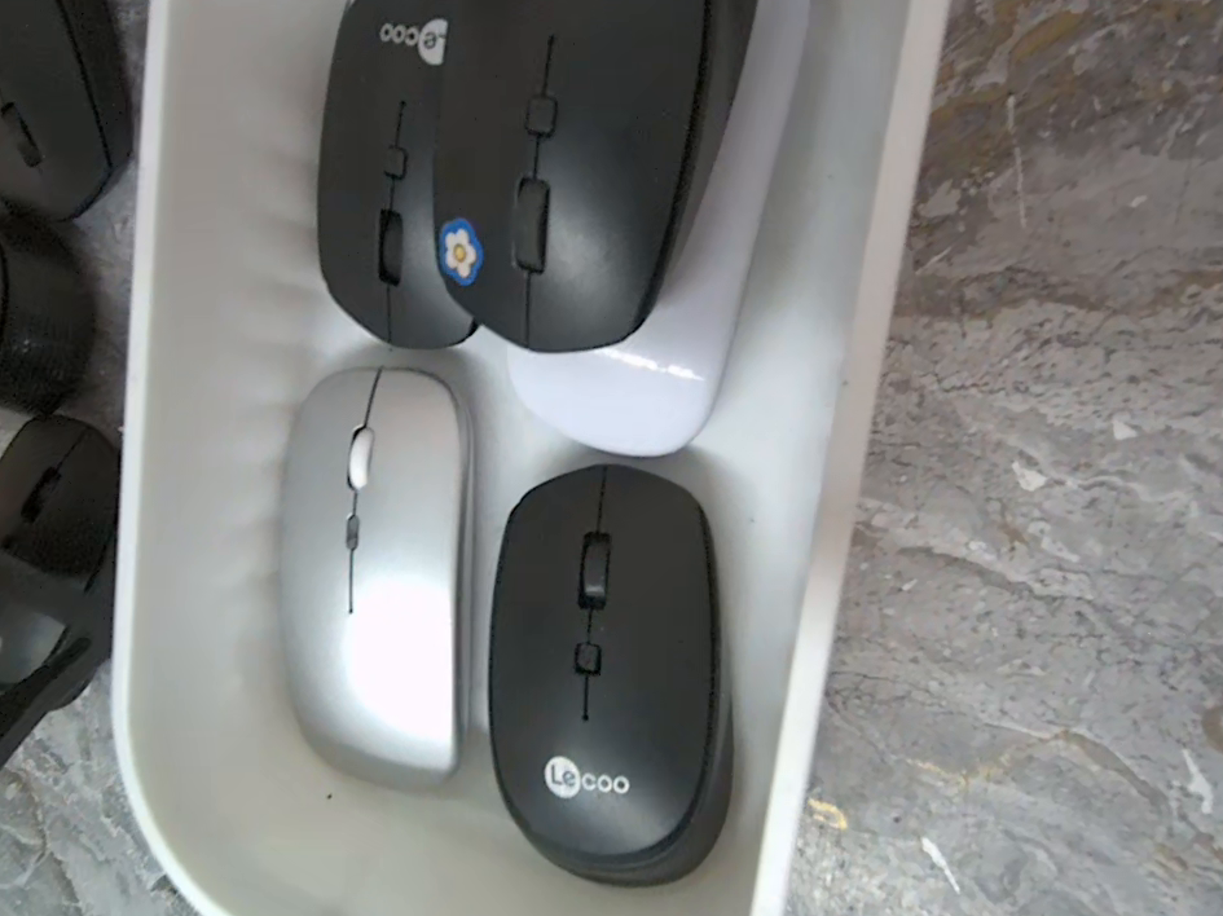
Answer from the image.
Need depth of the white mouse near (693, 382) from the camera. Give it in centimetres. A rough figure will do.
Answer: 20 cm
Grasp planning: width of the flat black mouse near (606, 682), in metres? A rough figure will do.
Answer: 0.06 m
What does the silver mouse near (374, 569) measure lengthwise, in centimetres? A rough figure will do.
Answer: 10 cm
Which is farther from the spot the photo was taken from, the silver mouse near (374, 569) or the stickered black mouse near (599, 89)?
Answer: the silver mouse
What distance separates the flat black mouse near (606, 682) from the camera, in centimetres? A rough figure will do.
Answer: 20 cm
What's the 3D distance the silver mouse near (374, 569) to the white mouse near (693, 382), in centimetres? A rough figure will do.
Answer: 9 cm
